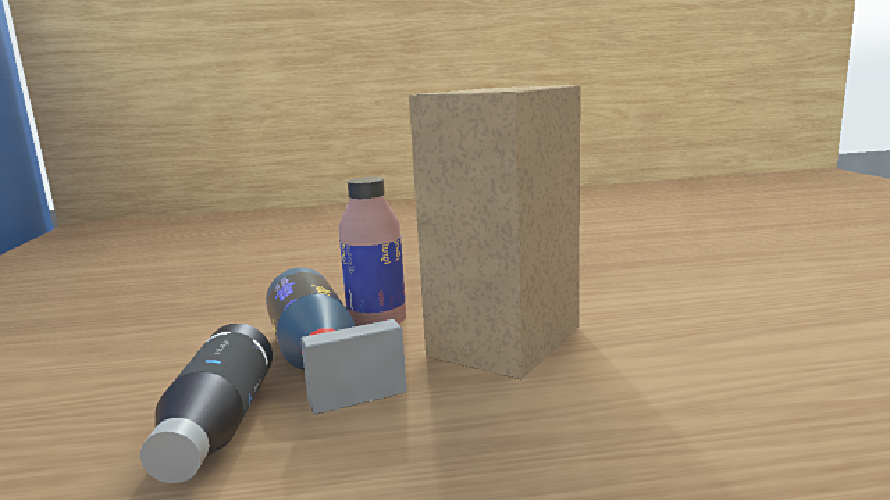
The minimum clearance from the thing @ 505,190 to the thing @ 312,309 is 0.050 meters.
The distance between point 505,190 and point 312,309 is 0.157 meters.
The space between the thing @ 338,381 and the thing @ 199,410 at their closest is 0.029 meters.
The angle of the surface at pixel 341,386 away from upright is 0°.
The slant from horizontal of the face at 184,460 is 90°.
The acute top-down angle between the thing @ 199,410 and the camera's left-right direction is 88°.
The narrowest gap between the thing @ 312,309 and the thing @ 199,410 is 0.006 meters.
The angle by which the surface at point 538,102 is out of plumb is 0°.
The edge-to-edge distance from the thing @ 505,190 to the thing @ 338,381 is 0.042 meters.
